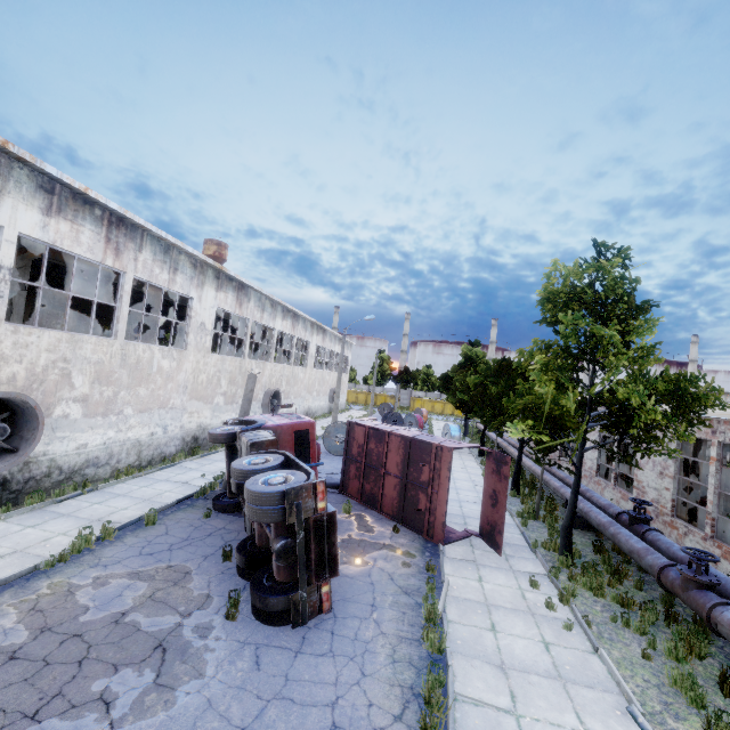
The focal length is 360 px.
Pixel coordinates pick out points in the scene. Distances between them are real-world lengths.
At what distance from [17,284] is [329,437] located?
1588 cm

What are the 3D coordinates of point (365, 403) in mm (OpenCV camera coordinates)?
(106, 7073, 67562)

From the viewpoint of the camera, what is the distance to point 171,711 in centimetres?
518

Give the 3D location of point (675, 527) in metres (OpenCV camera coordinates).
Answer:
(11.40, 5.96, 13.39)

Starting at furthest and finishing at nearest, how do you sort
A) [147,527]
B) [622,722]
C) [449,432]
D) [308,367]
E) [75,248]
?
[308,367], [449,432], [75,248], [147,527], [622,722]

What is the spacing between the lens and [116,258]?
13547 millimetres

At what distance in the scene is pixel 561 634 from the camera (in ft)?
25.8

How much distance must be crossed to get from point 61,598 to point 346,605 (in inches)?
224

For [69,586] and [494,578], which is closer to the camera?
[69,586]

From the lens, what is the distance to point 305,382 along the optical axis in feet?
116

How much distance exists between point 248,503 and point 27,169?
11.5 m

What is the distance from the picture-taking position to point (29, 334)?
1088 centimetres

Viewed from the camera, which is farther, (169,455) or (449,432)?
(449,432)

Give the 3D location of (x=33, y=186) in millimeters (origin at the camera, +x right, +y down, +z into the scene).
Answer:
(-9610, -5177, 10586)

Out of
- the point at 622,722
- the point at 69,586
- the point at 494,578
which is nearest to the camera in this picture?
the point at 622,722

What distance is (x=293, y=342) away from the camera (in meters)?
31.7

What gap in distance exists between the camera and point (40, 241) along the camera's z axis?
11.1m

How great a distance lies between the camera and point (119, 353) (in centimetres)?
1408

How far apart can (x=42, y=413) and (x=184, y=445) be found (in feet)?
26.6

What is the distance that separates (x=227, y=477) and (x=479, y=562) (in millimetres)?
8570

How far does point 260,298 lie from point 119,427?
42.0 ft

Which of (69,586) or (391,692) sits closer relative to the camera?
(391,692)

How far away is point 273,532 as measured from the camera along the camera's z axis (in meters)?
7.54
